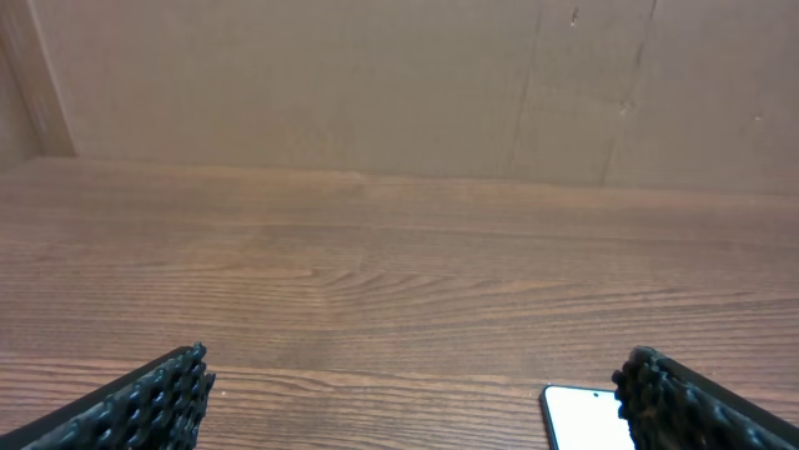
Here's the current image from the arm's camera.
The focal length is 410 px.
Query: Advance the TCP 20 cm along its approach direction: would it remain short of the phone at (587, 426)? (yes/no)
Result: No
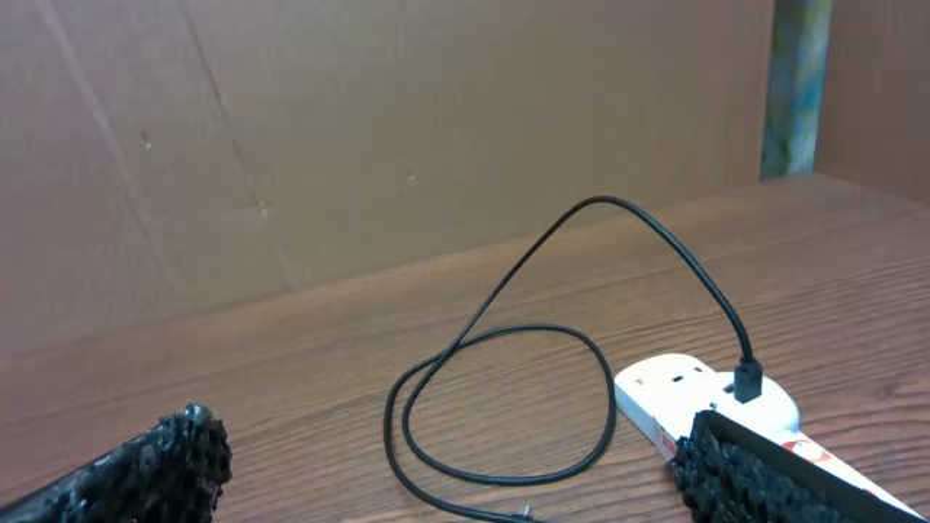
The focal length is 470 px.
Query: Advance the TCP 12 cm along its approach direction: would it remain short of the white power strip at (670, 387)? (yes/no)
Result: Yes
